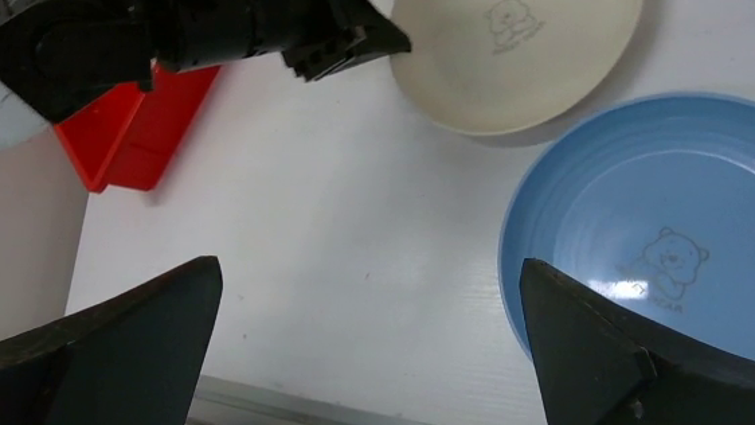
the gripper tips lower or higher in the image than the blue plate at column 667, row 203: Lower.
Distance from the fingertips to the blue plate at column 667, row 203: 250 millimeters.
